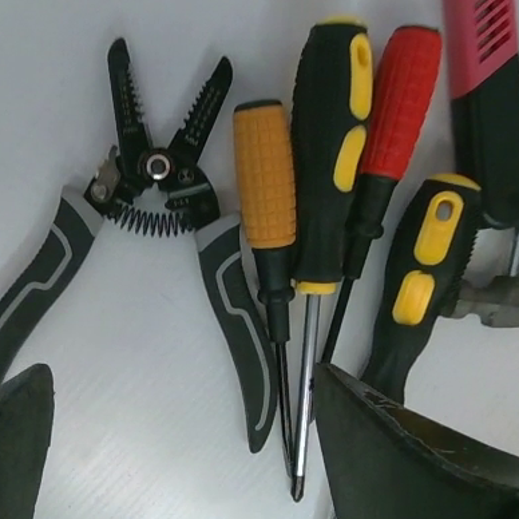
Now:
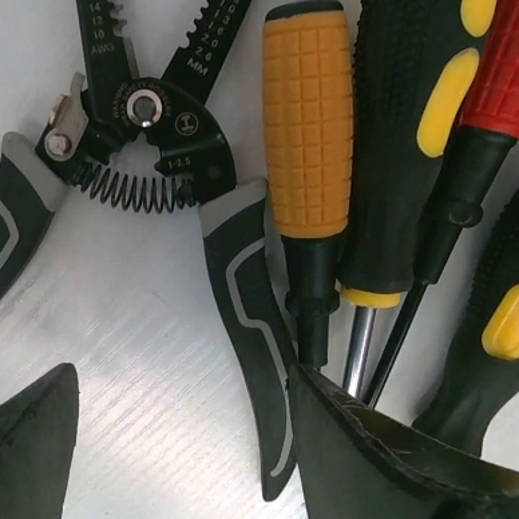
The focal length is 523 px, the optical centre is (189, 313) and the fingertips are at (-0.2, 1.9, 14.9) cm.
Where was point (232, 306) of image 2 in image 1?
[220, 299]
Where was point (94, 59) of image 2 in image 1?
[124, 136]
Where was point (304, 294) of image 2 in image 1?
[270, 288]
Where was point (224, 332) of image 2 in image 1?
[214, 322]
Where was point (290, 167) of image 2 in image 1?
[255, 202]
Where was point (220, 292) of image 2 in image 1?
[211, 289]
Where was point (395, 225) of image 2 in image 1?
[326, 237]
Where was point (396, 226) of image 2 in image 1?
[327, 238]
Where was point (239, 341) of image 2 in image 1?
[226, 325]
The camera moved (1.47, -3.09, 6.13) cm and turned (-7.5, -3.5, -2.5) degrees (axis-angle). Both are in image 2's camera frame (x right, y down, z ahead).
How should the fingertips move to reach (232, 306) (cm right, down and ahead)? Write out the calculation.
In image 1: (220, 299)
Lens distortion: small
With the camera's turn undone = (220, 299) rotated by (7.5, 3.5, 2.5) degrees = (255, 232)
Parallax in y = 232 − 306 = -74 px
Pixels from centre = 232 − 313 = -81 px
Depth = (focal length × move down − pixels from centre × move ahead) ÷ parallax = (523 × (-3.09) − (-81) × 6.13) ÷ (-74) = (-1616.07 − (-496.53)) ÷ (-74) = -1119.54 ÷ (-74) = 15.1 cm
Right of the camera = (x − centre x) × depth ÷ focal length = (232 − 189) × 15.1 ÷ 523 = 1.2 cm
Down from the camera = (y − centre y) × depth ÷ focal length = (306 − 313) × 15.1 ÷ 523 = -0.2 cm
Offset = (right, down, depth) − fingertips = (1.2, -0.2, 15.1) − (-0.2, 1.9, 14.9) = (1.4, -2.1, 0.2) cm
Would closing now pinch that exact spot? no
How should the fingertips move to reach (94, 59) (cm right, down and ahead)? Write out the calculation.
In image 1: (124, 136)
Lens distortion: small
With the camera's turn undone = (124, 136) rotated by (7.5, 3.5, 2.5) degrees = (163, 55)
Parallax in x = 163 − 94 = 69 px
Pixels from centre = 163 − 189 = -26 px
Depth = (focal length × move right − pixels from centre × move ahead) ÷ parallax = (523 × 1.47 − (-26) × 6.13) ÷ 69 = (768.81 − (-159.38)) ÷ 69 = 928.19 ÷ 69 = 13.5 cm
Right of the camera = (x − centre x) × depth ÷ focal length = (94 − 189) × 13.5 ÷ 523 = -2.5 cm
Down from the camera = (y − centre y) × depth ÷ focal length = (59 − 313) × 13.5 ÷ 523 = -6.6 cm
Offset = (right, down, depth) − fingertips = (-2.5, -6.6, 13.5) − (-0.2, 1.9, 14.9) = (-2.3, -8.5, -1.4) cm
Would closing now pinch that exact spot? no
